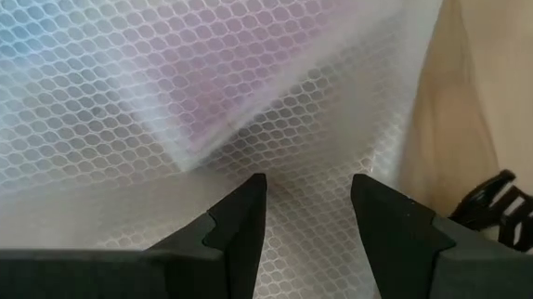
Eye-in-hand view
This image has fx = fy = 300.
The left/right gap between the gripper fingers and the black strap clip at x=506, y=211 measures 0.068 m right.
